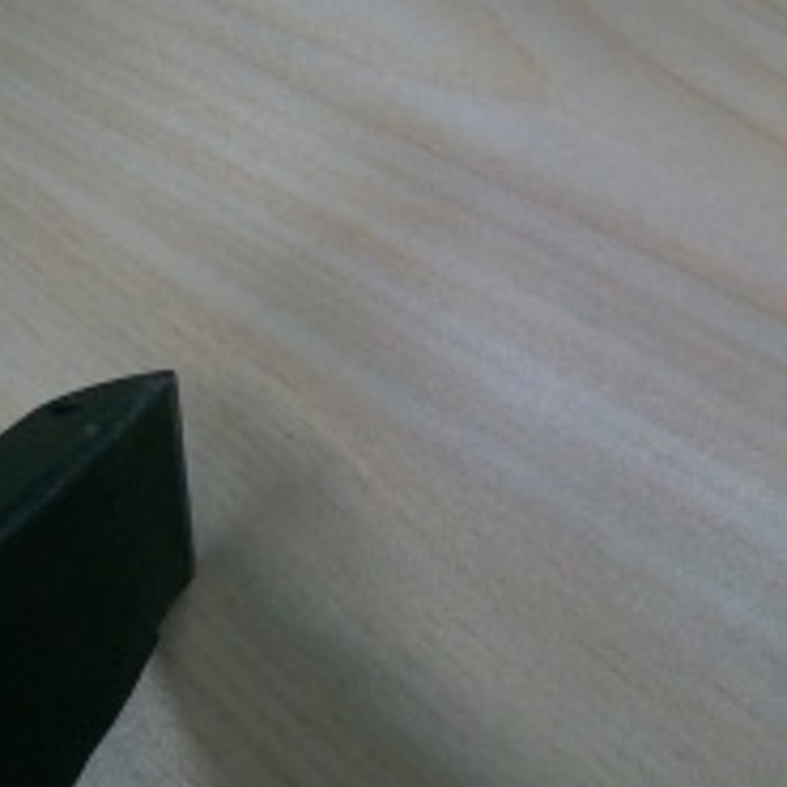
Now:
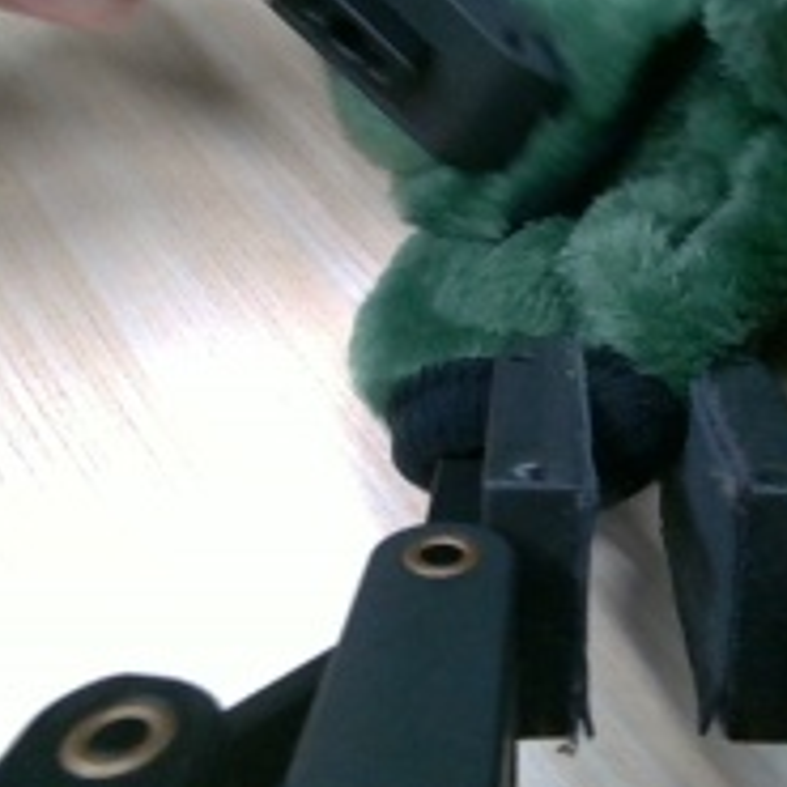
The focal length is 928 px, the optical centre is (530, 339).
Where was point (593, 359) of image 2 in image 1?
moved
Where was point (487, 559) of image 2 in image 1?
on the gripper
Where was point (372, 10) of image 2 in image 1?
moved
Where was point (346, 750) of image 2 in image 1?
on the gripper
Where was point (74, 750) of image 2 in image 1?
on the gripper
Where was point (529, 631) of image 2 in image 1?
on the gripper
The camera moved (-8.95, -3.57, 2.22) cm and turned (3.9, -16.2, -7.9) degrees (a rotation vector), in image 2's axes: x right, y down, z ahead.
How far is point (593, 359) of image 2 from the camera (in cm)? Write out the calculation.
In image 1: it moved, so can't triangulate
Depth ≈ 9.2 cm
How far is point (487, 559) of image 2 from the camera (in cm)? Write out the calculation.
In image 1: it moves with the camera, so can't triangulate
Depth ≈ 6.7 cm
